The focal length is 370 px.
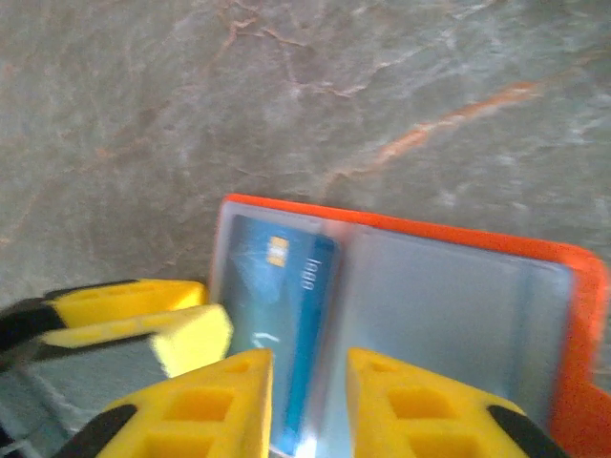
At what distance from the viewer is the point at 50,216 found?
0.271 m

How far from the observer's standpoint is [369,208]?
0.140 meters

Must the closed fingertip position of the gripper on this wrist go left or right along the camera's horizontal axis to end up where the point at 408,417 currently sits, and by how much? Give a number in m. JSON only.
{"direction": "right", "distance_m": 0.019}

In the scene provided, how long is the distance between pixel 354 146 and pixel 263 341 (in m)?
0.086

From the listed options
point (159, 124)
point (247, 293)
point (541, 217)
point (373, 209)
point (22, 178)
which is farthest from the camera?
point (22, 178)

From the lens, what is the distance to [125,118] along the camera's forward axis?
8.87 inches

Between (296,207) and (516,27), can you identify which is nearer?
(516,27)

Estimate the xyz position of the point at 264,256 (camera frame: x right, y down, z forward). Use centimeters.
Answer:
(-1.8, 1.3, 15.5)

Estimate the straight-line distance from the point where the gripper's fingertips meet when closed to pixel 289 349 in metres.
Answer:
0.054

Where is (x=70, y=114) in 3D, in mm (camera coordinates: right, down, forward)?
(-169, -78, 261)

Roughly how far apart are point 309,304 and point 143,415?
0.282 feet

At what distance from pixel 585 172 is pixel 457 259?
0.143ft

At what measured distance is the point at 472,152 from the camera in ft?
0.400

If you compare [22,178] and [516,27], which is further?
[22,178]

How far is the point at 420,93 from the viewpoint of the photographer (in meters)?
0.131

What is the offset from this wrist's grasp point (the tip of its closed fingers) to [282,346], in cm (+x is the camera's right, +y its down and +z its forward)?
(-1.1, 1.3, 5.4)

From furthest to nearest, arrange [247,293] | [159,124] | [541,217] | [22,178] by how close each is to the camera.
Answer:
[22,178] > [159,124] > [247,293] > [541,217]

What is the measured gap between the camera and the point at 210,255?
183 mm

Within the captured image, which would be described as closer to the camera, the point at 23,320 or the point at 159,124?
the point at 23,320

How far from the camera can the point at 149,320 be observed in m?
0.138

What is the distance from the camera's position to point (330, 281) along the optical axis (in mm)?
141

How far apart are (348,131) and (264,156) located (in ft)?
0.137

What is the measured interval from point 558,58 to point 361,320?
0.106 m

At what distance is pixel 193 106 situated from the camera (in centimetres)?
19.3

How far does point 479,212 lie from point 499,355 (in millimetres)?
45

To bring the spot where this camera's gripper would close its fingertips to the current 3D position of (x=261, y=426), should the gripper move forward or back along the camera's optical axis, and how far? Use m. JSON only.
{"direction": "back", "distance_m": 0.018}

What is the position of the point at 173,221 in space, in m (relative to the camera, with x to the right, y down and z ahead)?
(-0.073, -0.002, 0.199)
